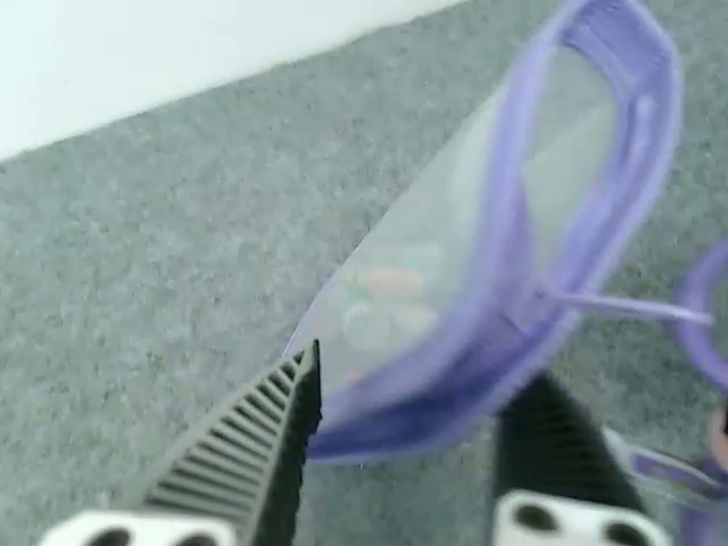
the spot at pixel <528, 430> z-depth:
9.8 centimeters
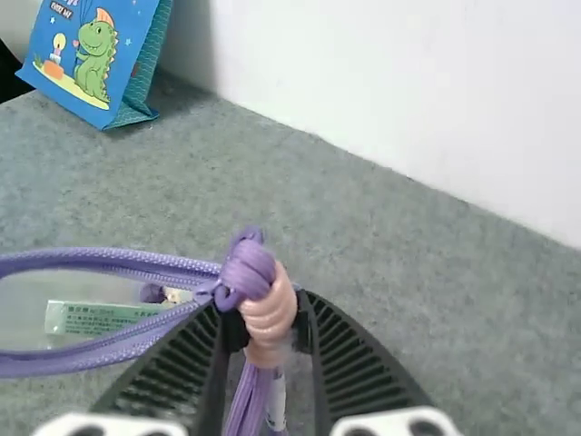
the spot at pixel <127, 94> z-depth:
50.1 centimeters
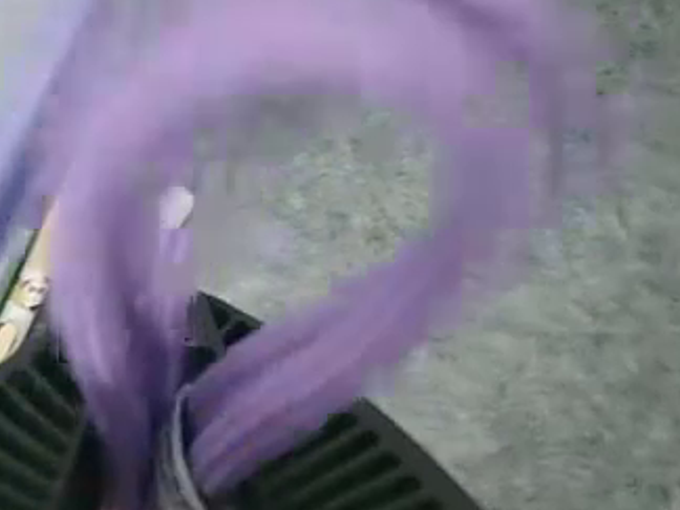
the spot at pixel <546, 192> z-depth:
31.3 centimeters
